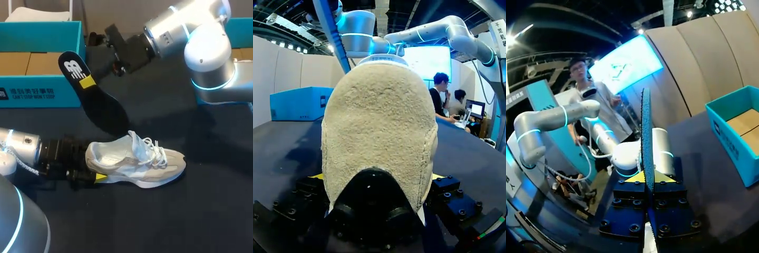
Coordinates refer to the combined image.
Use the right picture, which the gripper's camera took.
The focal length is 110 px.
Q1. Work out how far the spot at pixel 578,111 is from the camera's viewpoint. Report lengths in meters. Just the number.
A1. 0.52

Q2. What's the camera's distance to the spot at pixel 688,72? Report lengths in meters. Just the number.
A2. 1.50

Q3. How far into the scene is the spot at pixel 738,146, counting from the camera? Report lengths in meters. Just the number.
A3. 0.19

Q4. Q: distance between the spot at pixel 566,167 and the spot at pixel 679,73? Report lengths in meters. Just the number.
A4. 2.76

Q5. Of the spot at pixel 566,167 and the spot at pixel 679,73, which sits deeper in the scene?
A5. spot at pixel 566,167

Q6. I need the actual distance from the spot at pixel 578,111 to the spot at pixel 680,44, not the on-screen one. Report lengths in meters. Just the number.
A6. 1.88

